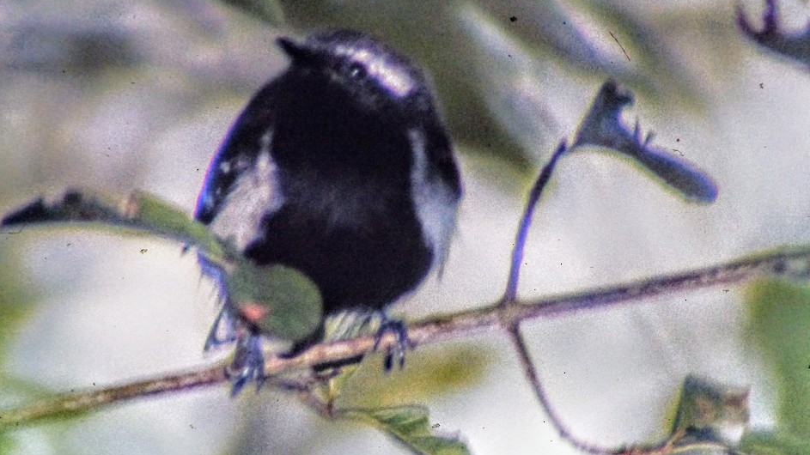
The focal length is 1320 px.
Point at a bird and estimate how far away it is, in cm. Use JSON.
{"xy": [334, 184], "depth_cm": 31.0}
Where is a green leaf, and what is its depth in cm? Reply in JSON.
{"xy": [240, 276], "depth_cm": 30.3}
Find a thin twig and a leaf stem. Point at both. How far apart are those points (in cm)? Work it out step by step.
Thin twig: at (593, 447), depth ≈ 32.1 cm
Leaf stem: at (527, 219), depth ≈ 31.5 cm
Offset across the image ≈ 5.8 cm
Depth offset = 32.1 - 31.5 = 0.6 cm
Distance = √(offset across the image² + depth offset²) = √(5.8² + 0.6²) = 5.8 cm
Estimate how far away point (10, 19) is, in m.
0.302
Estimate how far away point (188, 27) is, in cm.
30.4
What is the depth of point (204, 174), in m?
0.306
